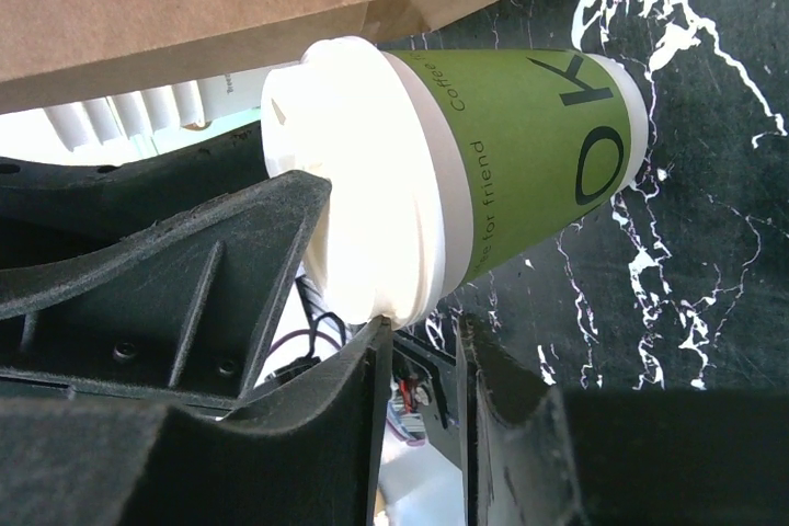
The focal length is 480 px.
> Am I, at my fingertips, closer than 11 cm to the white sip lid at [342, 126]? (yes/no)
Yes.
